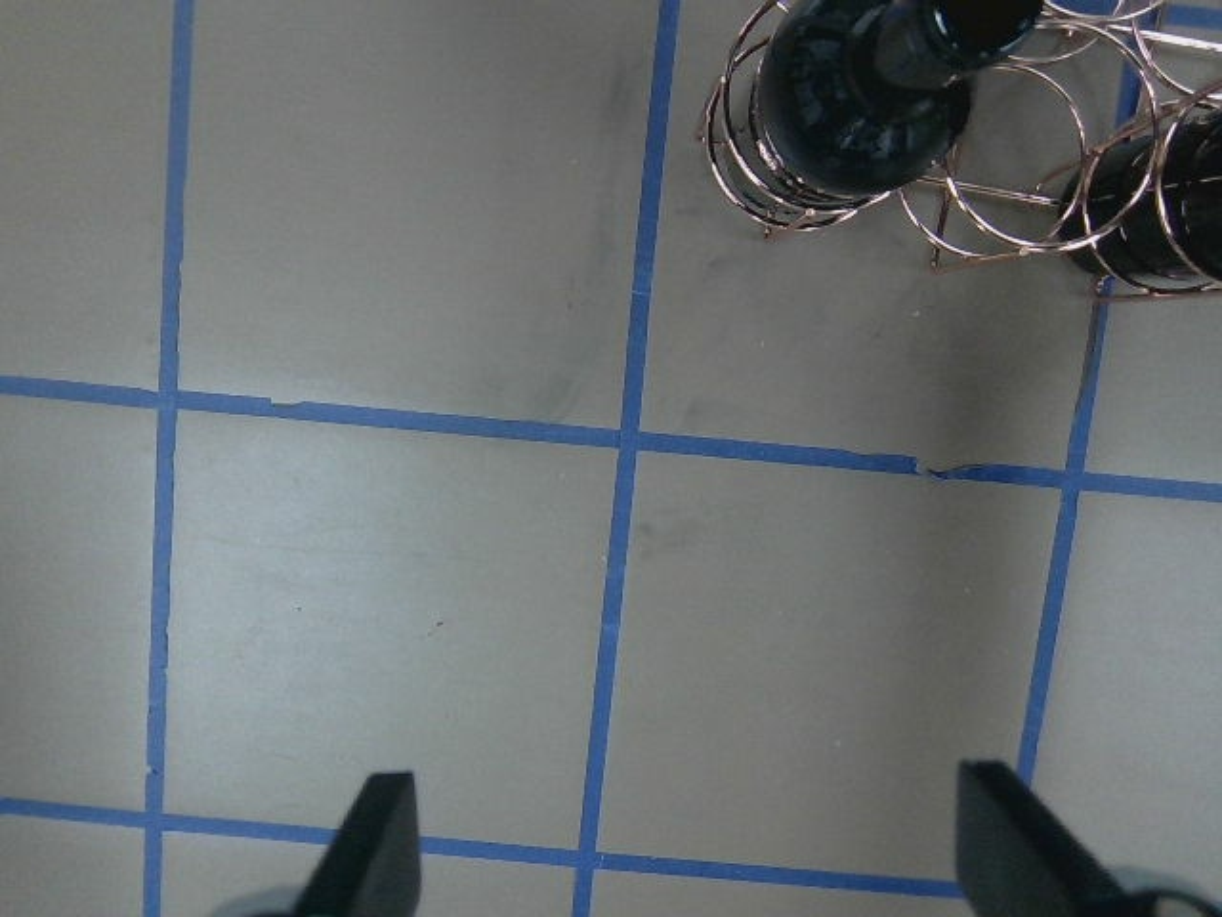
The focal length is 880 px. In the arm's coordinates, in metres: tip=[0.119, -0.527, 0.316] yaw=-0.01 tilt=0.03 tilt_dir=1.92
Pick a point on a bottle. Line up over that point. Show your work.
Bottle: pixel (863, 86)
Going straight down, the gripper lands at: (645, 527)
Error right in the picture ≈ 0.063 m
Error up in the picture ≈ 0.162 m
Picture right, in the arm's axes = (cos(yaw), sin(yaw)) = (cos(-0.01), sin(-0.01)) = (1.000, -0.010)
Picture up, in the arm's axes = (-sin(yaw), cos(yaw)) = (0.010, 1.000)
Move = error right * picture right + error up * picture up = 0.063 * (1.000, -0.010) + 0.162 * (0.010, 1.000) = (0.065, 0.161) m
Target = tip + move = (0.119, -0.527) + (0.065, 0.161) = (0.184, -0.366) m
Length of the move = sqrt(0.065^2 + 0.161^2) = 0.174 m
Already lined up (within 0.02 m)? 0.174 >= 0.02, so no
